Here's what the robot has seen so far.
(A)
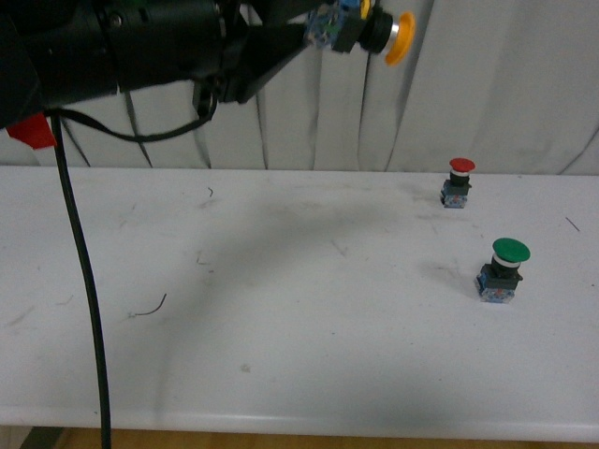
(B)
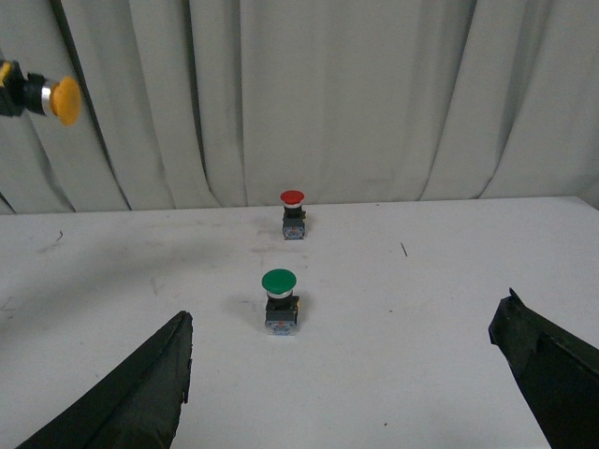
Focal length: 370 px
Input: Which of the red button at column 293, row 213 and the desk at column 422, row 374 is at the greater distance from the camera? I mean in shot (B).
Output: red button
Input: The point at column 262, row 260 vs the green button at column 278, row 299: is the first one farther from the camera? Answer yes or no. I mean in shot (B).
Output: yes
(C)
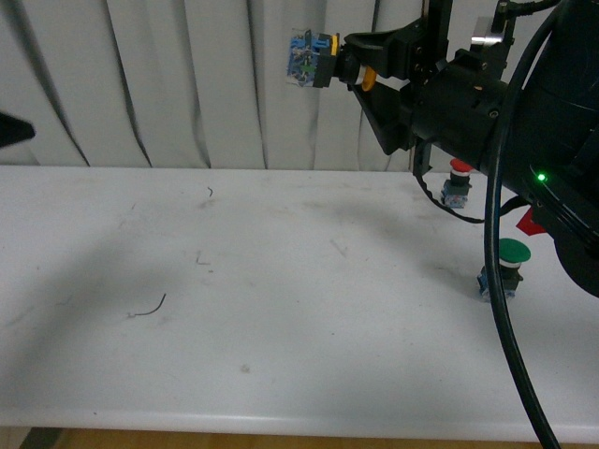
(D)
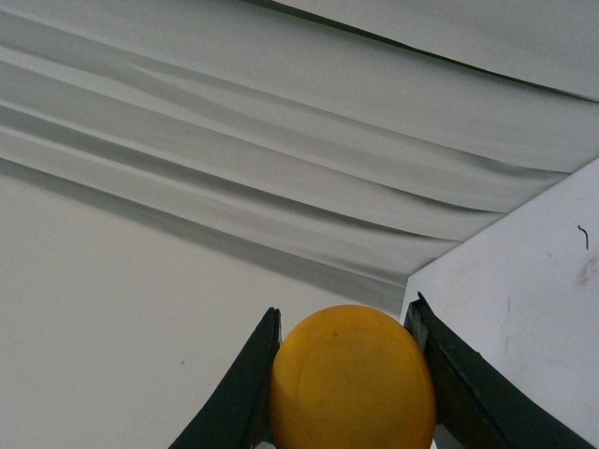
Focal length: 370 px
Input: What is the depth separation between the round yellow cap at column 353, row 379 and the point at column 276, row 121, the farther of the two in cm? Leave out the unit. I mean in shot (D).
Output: 36.6
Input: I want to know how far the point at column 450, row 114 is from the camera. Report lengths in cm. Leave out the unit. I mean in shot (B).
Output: 60.6
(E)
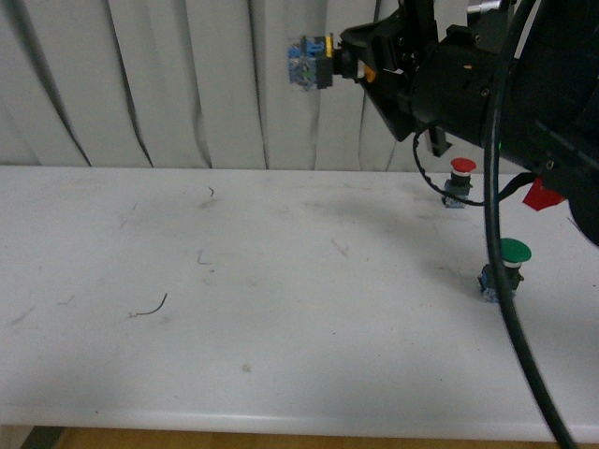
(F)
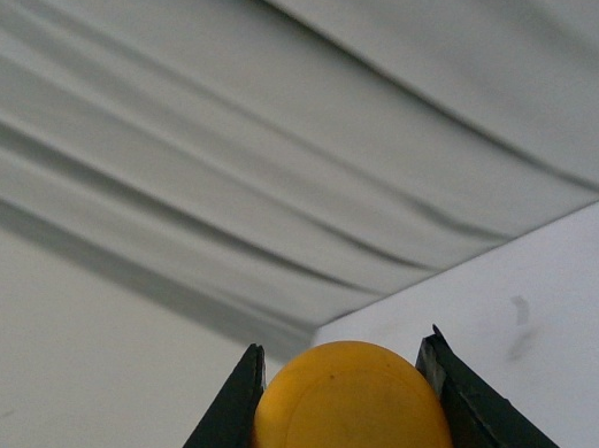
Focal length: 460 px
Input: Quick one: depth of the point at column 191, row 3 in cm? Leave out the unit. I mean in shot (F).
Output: 32.8
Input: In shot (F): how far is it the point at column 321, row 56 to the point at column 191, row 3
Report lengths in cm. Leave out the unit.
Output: 10.0
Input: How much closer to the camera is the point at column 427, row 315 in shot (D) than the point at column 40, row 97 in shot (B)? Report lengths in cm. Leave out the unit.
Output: 20.2
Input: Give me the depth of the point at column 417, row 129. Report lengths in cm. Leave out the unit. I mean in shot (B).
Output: 63.2
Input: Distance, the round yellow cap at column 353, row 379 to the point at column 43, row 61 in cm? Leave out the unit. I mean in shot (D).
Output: 53.6
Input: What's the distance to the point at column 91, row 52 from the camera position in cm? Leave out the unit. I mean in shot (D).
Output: 40.7
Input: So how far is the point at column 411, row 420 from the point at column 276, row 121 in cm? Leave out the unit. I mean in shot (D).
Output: 40.7
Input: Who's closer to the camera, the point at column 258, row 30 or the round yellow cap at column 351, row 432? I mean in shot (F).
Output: round yellow cap at column 351, row 432
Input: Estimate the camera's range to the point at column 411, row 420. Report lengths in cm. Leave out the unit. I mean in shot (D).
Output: 7.5
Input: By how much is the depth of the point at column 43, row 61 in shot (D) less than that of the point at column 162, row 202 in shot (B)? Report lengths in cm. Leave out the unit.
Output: 27.5
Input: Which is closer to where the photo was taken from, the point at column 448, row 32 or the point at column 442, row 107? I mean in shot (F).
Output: point at column 448, row 32
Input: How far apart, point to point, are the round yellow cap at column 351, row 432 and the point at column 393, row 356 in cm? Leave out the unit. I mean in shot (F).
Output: 1.7
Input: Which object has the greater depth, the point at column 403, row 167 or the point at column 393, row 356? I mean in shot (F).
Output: point at column 403, row 167
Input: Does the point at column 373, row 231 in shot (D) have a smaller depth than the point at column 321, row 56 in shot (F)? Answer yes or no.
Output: no
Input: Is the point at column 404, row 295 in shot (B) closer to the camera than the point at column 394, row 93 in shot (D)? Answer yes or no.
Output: no
